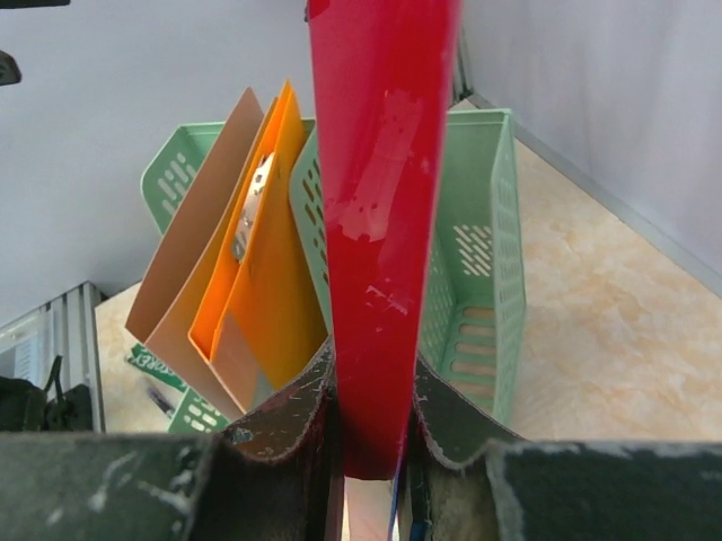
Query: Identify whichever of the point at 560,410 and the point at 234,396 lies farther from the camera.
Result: the point at 560,410
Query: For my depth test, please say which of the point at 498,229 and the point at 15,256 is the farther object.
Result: the point at 15,256
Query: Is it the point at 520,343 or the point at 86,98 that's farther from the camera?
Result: the point at 86,98
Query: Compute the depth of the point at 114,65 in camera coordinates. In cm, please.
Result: 64.1 centimetres
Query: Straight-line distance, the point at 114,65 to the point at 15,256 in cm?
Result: 33.7 centimetres
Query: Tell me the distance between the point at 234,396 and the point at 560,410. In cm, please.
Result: 34.7 centimetres
